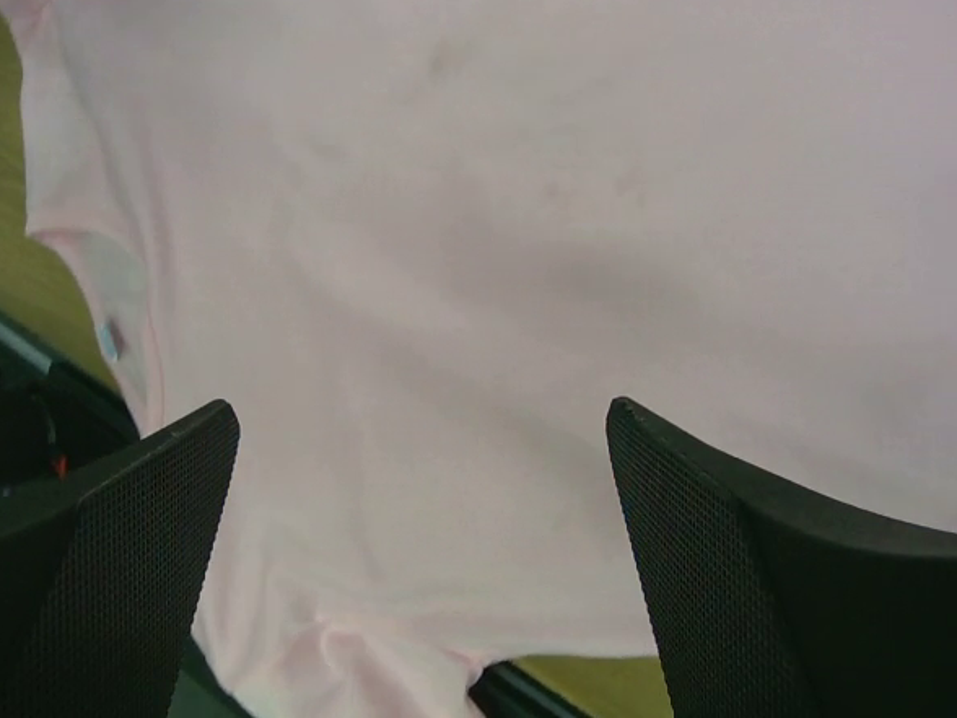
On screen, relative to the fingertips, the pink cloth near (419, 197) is higher.
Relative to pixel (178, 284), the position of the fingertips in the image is lower.
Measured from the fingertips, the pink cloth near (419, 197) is 17.1 cm away.
